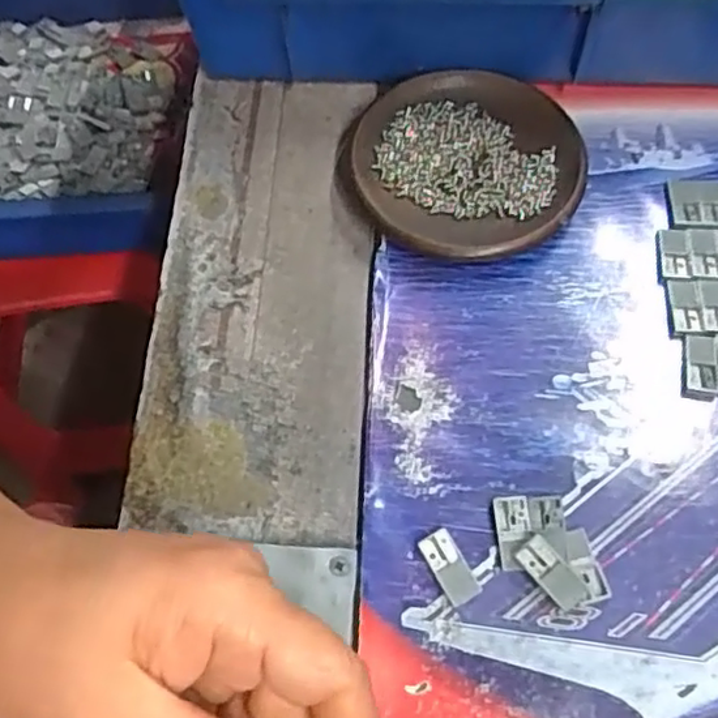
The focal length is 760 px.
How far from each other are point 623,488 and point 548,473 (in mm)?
30

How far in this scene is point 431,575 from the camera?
11.56 inches

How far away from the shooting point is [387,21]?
0.36 metres

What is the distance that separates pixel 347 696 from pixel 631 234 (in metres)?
0.26

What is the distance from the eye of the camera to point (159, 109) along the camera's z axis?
0.64 metres

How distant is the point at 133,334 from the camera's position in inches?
44.24

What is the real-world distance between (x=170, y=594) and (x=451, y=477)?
15.2cm

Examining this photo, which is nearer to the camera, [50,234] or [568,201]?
[568,201]

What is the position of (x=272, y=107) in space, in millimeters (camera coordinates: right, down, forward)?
(-47, -136, 410)

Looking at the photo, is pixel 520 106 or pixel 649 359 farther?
pixel 520 106

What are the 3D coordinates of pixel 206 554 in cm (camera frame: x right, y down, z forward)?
(-3.9, 5.0, 19.5)

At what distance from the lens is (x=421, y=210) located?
36.8 cm

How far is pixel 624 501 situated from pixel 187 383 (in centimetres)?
19.3

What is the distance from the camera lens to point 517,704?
27.4 centimetres

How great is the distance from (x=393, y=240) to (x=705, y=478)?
0.556 feet

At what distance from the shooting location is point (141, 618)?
18.5 cm

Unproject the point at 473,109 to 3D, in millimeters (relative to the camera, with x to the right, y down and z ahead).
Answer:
(58, -128, 388)

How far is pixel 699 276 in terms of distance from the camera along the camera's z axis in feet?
1.14

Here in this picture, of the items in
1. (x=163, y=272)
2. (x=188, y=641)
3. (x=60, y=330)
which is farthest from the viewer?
(x=60, y=330)

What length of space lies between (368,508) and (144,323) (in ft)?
2.85

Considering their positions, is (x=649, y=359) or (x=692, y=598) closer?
(x=692, y=598)

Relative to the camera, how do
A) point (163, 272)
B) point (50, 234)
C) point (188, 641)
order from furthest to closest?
1. point (50, 234)
2. point (163, 272)
3. point (188, 641)

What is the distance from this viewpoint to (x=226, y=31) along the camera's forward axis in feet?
1.24
